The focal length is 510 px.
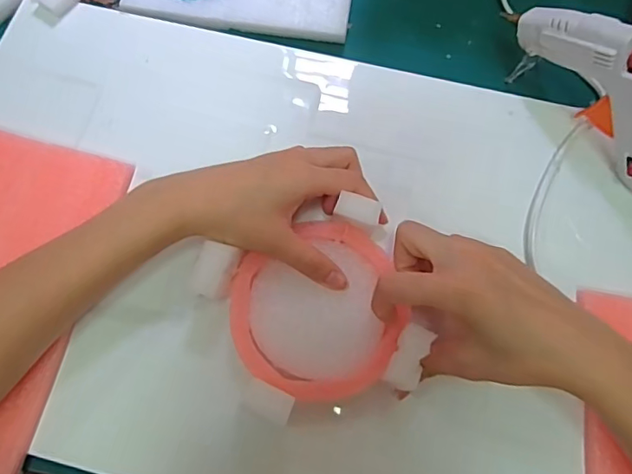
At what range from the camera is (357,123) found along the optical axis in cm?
36.5

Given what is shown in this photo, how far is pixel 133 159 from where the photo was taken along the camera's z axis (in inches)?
13.90

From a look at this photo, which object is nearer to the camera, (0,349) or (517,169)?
(0,349)

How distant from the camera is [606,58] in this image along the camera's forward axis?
11.81 inches

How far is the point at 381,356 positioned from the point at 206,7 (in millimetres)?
282

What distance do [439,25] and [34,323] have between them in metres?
0.349

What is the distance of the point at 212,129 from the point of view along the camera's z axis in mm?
366

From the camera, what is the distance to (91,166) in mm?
330

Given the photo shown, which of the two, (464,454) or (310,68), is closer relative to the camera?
(464,454)

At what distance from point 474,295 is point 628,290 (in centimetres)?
14.1

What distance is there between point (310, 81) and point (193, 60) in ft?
0.294

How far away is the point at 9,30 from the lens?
0.369 meters

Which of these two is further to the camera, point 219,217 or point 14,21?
point 14,21

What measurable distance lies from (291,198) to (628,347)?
18.9 cm

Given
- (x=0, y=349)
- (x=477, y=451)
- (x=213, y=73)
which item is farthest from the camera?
(x=213, y=73)

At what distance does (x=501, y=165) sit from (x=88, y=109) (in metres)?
0.294

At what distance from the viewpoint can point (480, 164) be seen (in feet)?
1.171

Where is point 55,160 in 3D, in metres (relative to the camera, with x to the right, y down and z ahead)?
(-0.172, -0.052, 0.331)

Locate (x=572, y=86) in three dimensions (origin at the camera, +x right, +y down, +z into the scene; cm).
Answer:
(19.1, -11.5, 37.8)

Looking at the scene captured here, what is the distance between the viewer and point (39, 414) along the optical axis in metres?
0.309

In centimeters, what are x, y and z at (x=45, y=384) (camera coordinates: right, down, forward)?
(-15.7, 8.2, 30.9)

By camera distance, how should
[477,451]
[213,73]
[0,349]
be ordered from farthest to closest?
1. [213,73]
2. [477,451]
3. [0,349]

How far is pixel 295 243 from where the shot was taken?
299 millimetres
